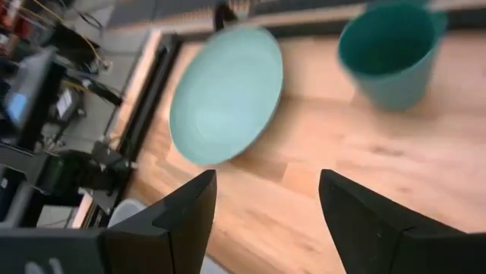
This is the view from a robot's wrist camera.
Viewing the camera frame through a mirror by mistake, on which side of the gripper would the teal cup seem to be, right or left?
Left.
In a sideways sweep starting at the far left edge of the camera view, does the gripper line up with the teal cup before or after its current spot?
After.
